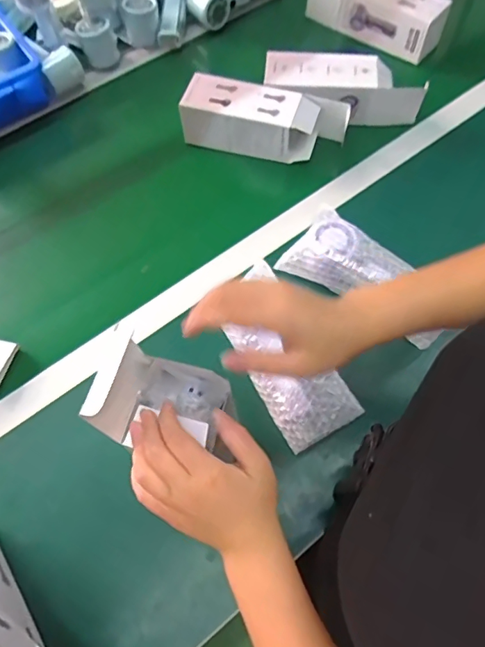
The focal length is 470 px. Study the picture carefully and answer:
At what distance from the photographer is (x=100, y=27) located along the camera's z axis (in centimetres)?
77.9

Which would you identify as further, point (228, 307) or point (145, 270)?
point (145, 270)

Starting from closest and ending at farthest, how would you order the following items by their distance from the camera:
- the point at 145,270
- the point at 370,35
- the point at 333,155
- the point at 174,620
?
the point at 174,620 → the point at 145,270 → the point at 333,155 → the point at 370,35

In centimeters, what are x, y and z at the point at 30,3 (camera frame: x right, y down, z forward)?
(-32.8, -49.4, 73.3)

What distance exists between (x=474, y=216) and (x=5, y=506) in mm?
869

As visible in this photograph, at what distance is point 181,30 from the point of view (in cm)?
83.1

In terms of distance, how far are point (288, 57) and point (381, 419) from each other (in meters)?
0.532

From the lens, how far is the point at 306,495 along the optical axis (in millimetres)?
495

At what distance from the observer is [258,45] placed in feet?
2.955

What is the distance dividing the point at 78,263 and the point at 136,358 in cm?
29.8

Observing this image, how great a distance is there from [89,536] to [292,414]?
24.4 cm

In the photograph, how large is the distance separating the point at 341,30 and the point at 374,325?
73.9 centimetres

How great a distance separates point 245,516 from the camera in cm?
33.4

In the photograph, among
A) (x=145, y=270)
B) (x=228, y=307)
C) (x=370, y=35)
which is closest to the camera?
(x=228, y=307)

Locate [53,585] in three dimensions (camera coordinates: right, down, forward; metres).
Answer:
(-0.187, 0.259, 0.468)

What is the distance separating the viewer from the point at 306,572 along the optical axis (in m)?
0.474

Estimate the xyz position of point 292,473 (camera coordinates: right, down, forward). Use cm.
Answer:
(5.3, 15.8, 50.1)

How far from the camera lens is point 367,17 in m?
0.801

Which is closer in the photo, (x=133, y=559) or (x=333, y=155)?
(x=133, y=559)

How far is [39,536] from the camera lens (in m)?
0.485

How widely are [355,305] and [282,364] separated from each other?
7.1 centimetres

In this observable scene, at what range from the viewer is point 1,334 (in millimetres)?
584

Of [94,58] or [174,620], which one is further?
[94,58]
